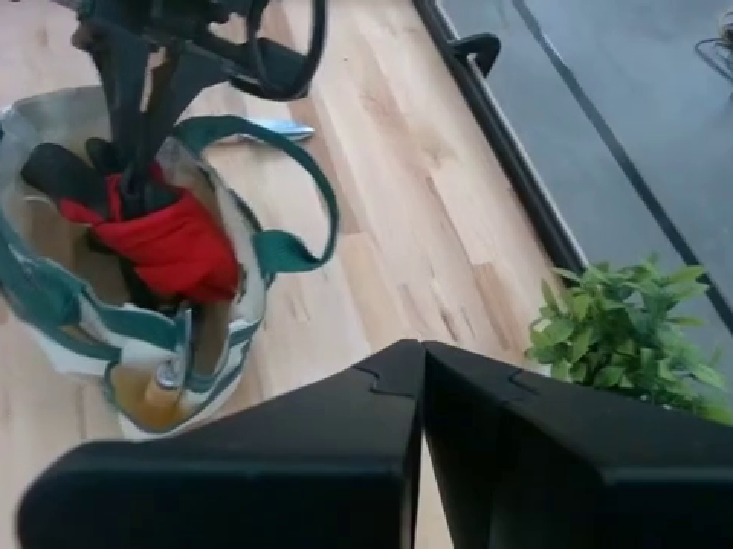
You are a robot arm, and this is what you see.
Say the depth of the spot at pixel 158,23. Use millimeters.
280 mm

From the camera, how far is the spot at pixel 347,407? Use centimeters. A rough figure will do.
6 cm

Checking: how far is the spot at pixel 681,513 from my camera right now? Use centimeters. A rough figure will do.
4 cm

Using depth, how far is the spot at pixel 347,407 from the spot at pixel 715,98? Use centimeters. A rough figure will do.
320 cm

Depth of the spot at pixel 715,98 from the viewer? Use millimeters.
2529 mm

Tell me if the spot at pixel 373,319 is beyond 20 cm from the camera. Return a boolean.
true

